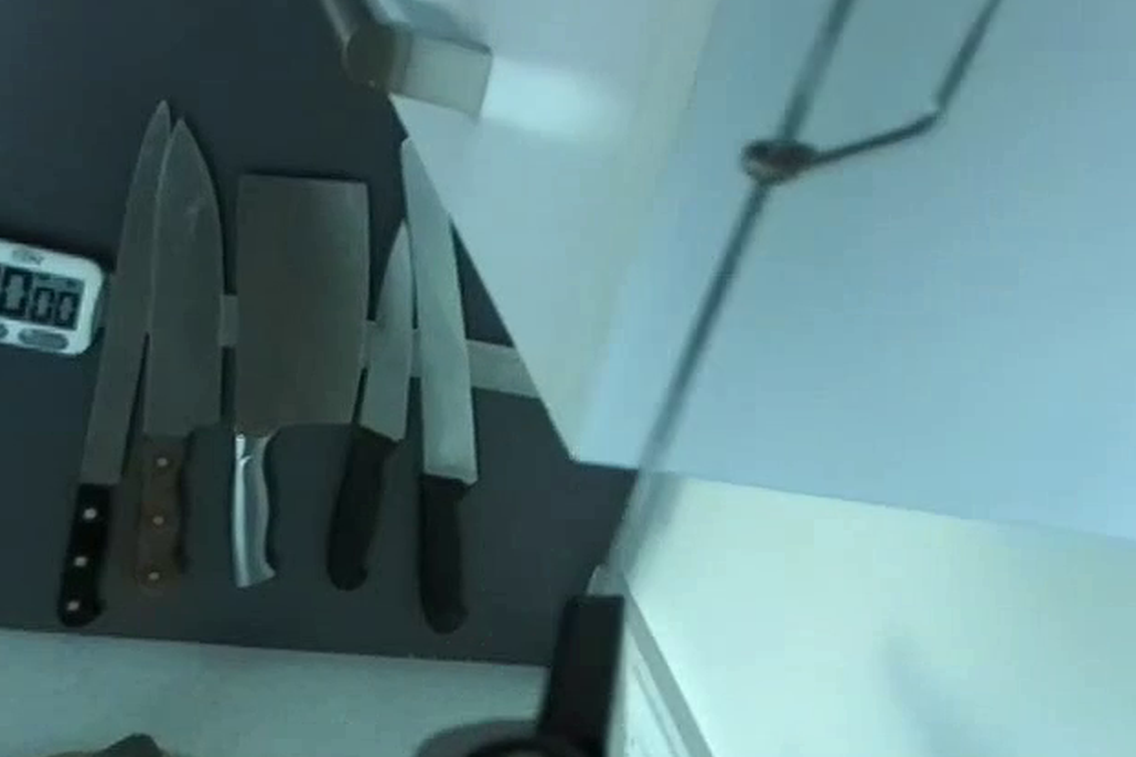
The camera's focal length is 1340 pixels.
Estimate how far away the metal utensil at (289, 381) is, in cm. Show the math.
True size ≈ 7.6 cm
Edges: (234, 380), (354, 383)
Size in pixels = √((354 - 234)² + (383 - 380)²) = 120 px
Depth = focal length · true size / size in pixels = 1340 · 7.6 / 120 = 84.9 cm
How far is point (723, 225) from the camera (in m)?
0.237
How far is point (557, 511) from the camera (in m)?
1.004
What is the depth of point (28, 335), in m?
0.807
